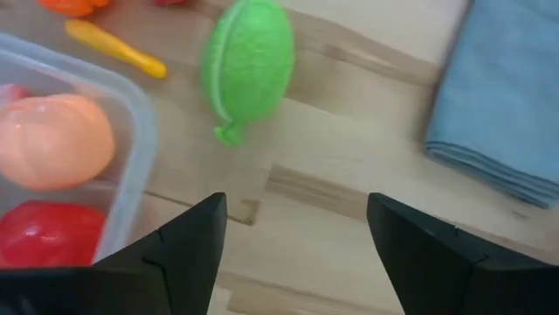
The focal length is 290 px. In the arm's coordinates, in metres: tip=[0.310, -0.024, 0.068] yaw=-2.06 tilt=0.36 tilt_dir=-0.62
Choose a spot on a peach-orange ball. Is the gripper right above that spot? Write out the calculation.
Peach-orange ball: at (57, 141)
Going straight down, the gripper lands at: (289, 184)
Offset right in the picture ~ -0.114 m
Offset up in the picture ~ 0.025 m
Picture right, in the arm's axes = (cos(yaw), sin(yaw)) = (cos(-2.06), sin(-2.06)) = (-0.470, -0.883)
Picture up, in the arm's axes = (-sin(yaw), cos(yaw)) = (0.883, -0.470)
Move = offset right * picture right + offset up * picture up = -0.114 * (-0.470, -0.883) + 0.025 * (0.883, -0.470) = (0.076, 0.089) m
New position = tip + move = (0.310, -0.024) + (0.076, 0.089) = (0.386, 0.065) m
Length of the move = sqrt(0.076**2 + 0.089**2) = 0.117 m
Lined up (within 0.02 m)? 0.117 >= 0.02, so no
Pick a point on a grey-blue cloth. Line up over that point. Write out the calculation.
Grey-blue cloth: at (493, 127)
Going straight down, the gripper lands at: (289, 184)
Offset right in the picture ~ 0.136 m
Offset up in the picture ~ 0.038 m
Picture right, in the arm's axes = (cos(yaw), sin(yaw)) = (cos(-2.06), sin(-2.06)) = (-0.470, -0.883)
Picture up, in the arm's axes = (-sin(yaw), cos(yaw)) = (0.883, -0.470)
Move = offset right * picture right + offset up * picture up = 0.136 * (-0.470, -0.883) + 0.038 * (0.883, -0.470) = (-0.030, -0.138) m
New position = tip + move = (0.310, -0.024) + (-0.030, -0.138) = (0.280, -0.162) m
Length of the move = sqrt((-0.030)**2 + (-0.138)**2) = 0.141 m
Lined up before moving (within 0.02 m)? 0.141 >= 0.02, so no
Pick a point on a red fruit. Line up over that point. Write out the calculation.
Red fruit: at (49, 230)
Going straight down, the gripper lands at: (289, 184)
Offset right in the picture ~ -0.117 m
Offset up in the picture ~ -0.016 m
Picture right, in the arm's axes = (cos(yaw), sin(yaw)) = (cos(-2.06), sin(-2.06)) = (-0.470, -0.883)
Picture up, in the arm's axes = (-sin(yaw), cos(yaw)) = (0.883, -0.470)
Move = offset right * picture right + offset up * picture up = -0.117 * (-0.470, -0.883) + (-0.016) * (0.883, -0.470) = (0.041, 0.111) m
New position = tip + move = (0.310, -0.024) + (0.041, 0.111) = (0.351, 0.087) m
Length of the move = sqrt(0.041**2 + 0.111**2) = 0.118 m
Lined up before moving (within 0.02 m)? 0.118 >= 0.02, so no
